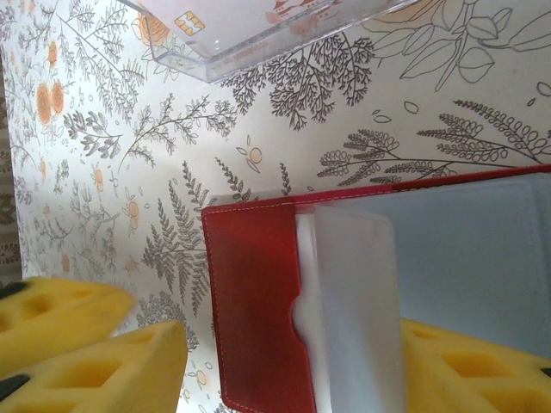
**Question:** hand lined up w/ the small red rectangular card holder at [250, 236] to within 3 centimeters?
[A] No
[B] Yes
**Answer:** B

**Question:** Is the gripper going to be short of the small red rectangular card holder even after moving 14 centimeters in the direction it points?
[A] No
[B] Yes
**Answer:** A

